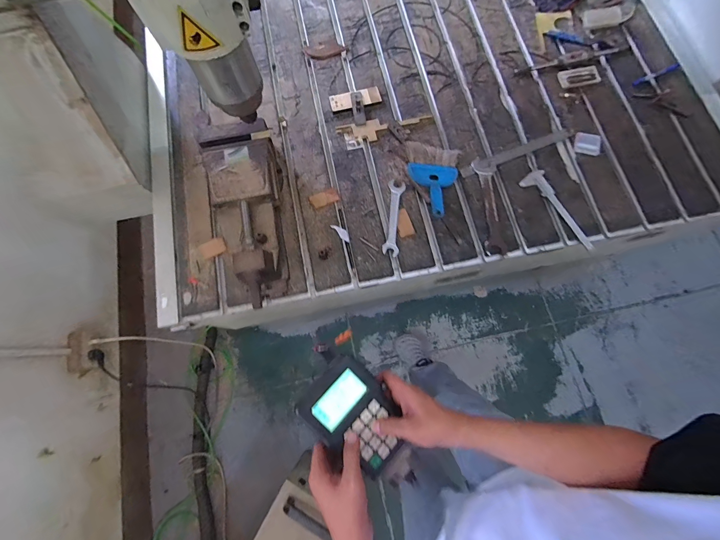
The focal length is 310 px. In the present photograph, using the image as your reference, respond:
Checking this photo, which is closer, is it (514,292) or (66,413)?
(66,413)

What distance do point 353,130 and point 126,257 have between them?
114.8 cm

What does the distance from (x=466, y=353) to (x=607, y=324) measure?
2.214 feet

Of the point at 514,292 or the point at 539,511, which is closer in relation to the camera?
the point at 539,511

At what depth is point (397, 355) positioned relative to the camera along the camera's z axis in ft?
4.56

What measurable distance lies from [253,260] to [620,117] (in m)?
1.00

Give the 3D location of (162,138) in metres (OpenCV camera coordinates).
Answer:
(-0.512, -0.341, 0.799)

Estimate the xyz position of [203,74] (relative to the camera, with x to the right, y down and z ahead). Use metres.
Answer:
(-0.245, -0.305, 0.482)

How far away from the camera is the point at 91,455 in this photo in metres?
1.06

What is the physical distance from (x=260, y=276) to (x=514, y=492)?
0.54 meters

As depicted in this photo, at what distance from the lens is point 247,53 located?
19.32 inches

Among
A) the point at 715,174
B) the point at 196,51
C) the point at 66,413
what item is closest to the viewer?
the point at 196,51

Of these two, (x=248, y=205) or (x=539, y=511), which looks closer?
(x=539, y=511)

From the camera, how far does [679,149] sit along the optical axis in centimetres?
78.1

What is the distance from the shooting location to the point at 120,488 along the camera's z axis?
3.713 feet

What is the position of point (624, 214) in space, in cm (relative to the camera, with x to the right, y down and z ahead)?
(61.6, -13.0, 71.7)

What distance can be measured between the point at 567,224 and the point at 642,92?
1.510 feet

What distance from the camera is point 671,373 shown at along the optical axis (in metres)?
1.37

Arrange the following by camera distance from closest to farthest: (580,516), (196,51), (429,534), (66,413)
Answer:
(580,516)
(196,51)
(429,534)
(66,413)

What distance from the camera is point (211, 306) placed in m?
0.69

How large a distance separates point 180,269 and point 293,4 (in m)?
0.84

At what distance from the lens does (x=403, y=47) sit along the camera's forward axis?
86.8 centimetres

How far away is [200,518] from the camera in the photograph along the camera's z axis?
1228 millimetres
